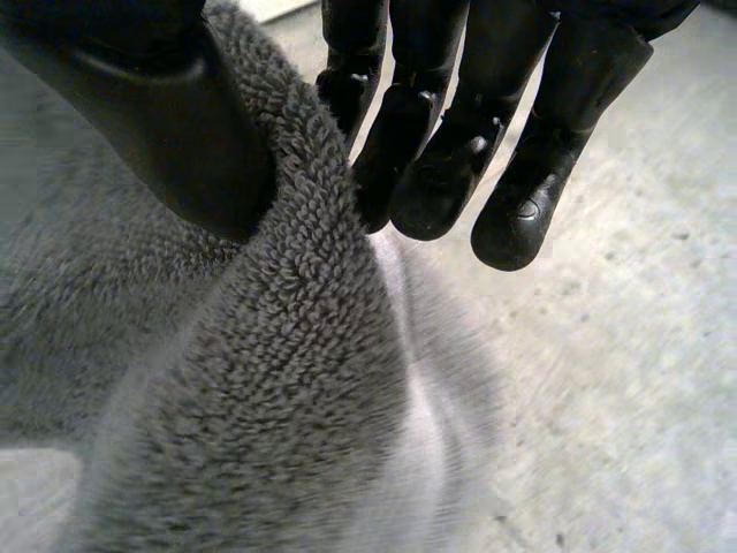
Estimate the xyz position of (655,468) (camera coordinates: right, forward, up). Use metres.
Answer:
(0.330, 0.508, -0.222)

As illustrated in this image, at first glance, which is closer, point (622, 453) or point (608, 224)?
point (622, 453)

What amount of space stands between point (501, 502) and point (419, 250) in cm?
33.1

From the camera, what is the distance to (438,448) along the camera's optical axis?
510 mm

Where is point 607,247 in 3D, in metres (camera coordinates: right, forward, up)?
(0.361, 0.671, 0.038)

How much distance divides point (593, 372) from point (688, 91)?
25.85 inches

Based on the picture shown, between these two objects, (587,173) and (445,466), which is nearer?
(445,466)

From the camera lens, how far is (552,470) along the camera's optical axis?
19.84 inches

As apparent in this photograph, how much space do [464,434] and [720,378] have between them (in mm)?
340

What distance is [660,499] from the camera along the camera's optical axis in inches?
19.37

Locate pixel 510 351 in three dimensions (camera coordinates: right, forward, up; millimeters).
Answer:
(186, 576, -101)

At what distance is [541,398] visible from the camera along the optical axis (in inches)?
21.53

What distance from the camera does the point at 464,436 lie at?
0.518 meters

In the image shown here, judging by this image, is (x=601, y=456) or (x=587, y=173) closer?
(x=601, y=456)

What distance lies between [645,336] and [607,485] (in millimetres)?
206

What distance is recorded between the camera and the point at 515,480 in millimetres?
497

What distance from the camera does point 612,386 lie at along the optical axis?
1.830ft

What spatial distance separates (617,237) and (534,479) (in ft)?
1.273

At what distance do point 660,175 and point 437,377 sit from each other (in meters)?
0.537

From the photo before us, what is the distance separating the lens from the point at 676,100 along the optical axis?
852 mm

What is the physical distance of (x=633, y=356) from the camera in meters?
0.579
